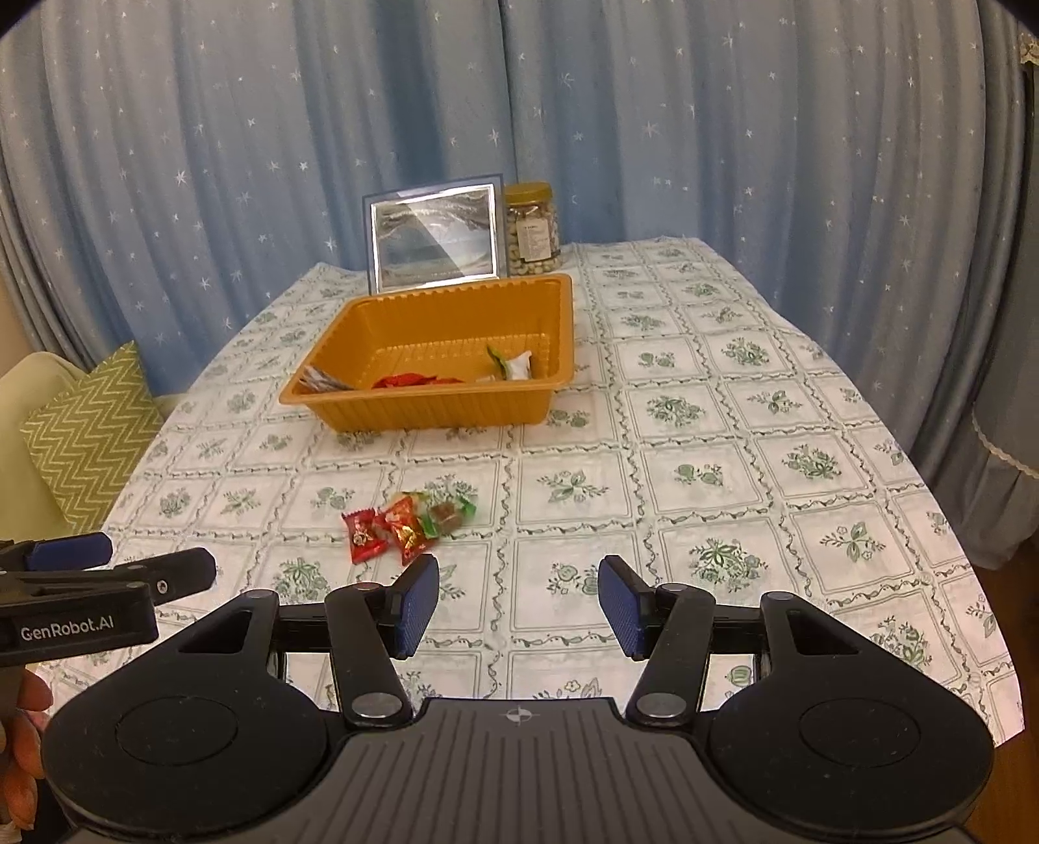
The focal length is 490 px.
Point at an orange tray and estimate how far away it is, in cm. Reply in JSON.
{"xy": [438, 332], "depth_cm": 55.8}
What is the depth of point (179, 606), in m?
0.31
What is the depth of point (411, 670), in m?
0.27
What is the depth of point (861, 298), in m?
0.94
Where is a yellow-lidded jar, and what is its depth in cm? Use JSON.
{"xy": [532, 221], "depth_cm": 67.4}
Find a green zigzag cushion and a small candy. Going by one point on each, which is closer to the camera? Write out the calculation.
Green zigzag cushion: at (121, 420), depth ≈ 79.9 cm
Small candy: at (365, 543), depth ≈ 33.7 cm
Comparison: 33.7 < 79.9
Closer to the camera: small candy
